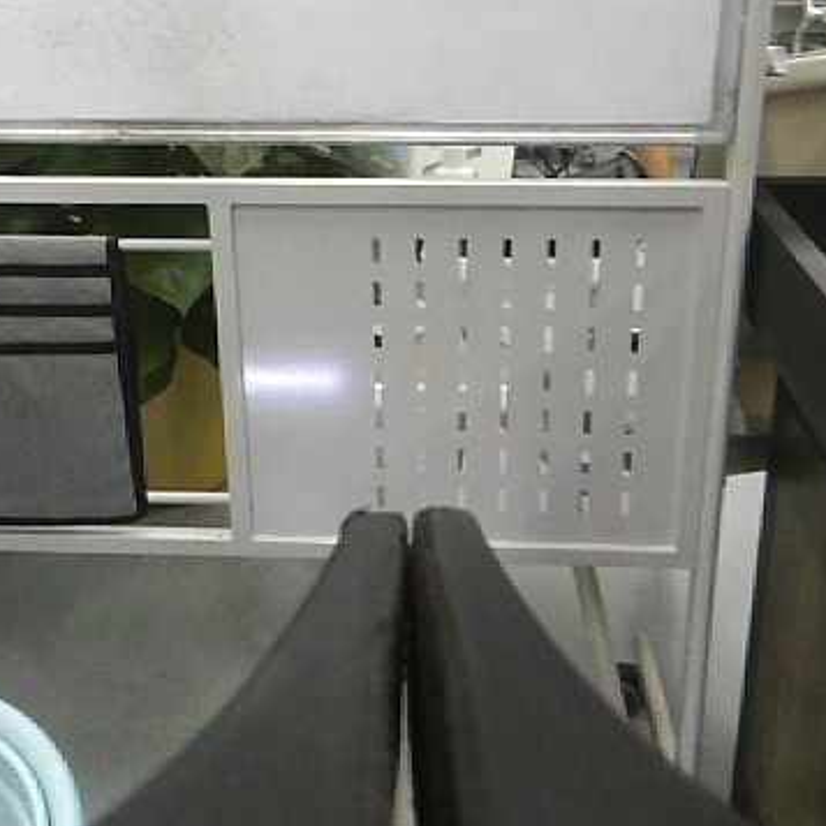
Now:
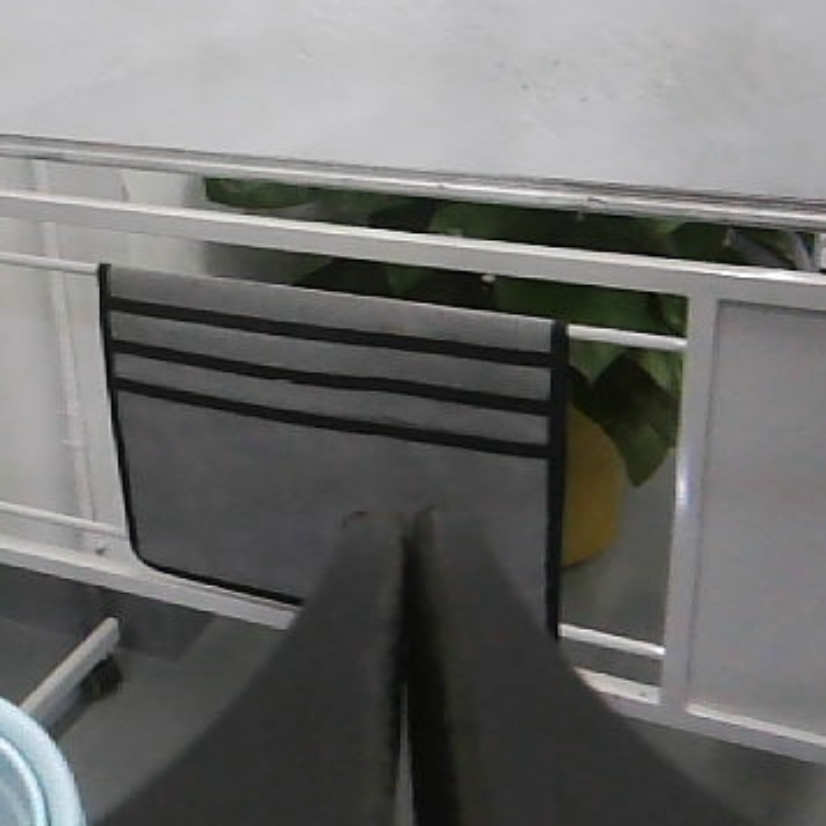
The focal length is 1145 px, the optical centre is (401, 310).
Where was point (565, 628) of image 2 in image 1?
[152, 494]
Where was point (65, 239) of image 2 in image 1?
out of view
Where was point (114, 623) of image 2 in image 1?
out of view
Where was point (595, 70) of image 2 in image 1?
[110, 29]
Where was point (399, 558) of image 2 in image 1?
on the gripper
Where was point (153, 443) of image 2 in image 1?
out of view
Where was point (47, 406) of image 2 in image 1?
out of view
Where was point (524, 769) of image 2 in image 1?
on the gripper
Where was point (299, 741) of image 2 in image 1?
on the gripper
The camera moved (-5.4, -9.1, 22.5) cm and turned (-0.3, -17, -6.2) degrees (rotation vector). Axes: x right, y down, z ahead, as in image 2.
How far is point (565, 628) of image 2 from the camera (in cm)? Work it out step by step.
Match in image 1: (152, 494)
Lens distortion: small
With the camera's turn undone = (152, 494) rotated by (0.3, 17, 6.2) degrees = (478, 475)
Parallax in y = 475 - 628 = -153 px
Pixels from centre = 475 - 310 = 165 px
Depth = (focal length * move down - pixels from centre * move ahead) / parallax = (1145 * (-9.1) - 165 * 22.5) / (-153) = (-10419.5 - 3712.5) / (-153) = -14132 / (-153) = 92.4 cm
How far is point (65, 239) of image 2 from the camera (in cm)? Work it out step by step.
Match in image 1: out of view, so can't triangulate
Depth by eye: about 140.7 cm
